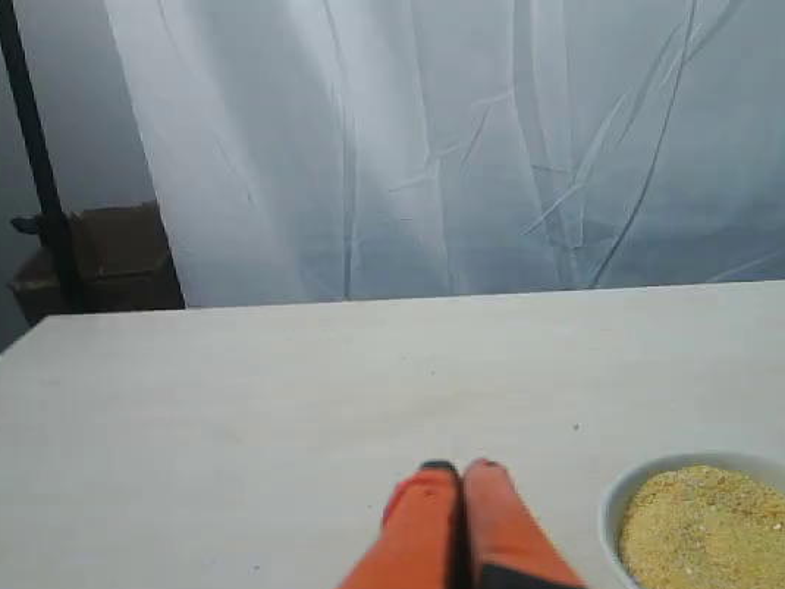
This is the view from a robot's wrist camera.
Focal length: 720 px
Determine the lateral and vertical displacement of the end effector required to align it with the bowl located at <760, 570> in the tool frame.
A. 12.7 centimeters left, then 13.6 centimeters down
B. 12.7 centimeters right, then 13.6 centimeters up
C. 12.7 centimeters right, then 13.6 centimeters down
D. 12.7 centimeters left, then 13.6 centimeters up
C. 12.7 centimeters right, then 13.6 centimeters down
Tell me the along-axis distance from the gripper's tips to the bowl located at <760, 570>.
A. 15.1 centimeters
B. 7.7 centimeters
A. 15.1 centimeters
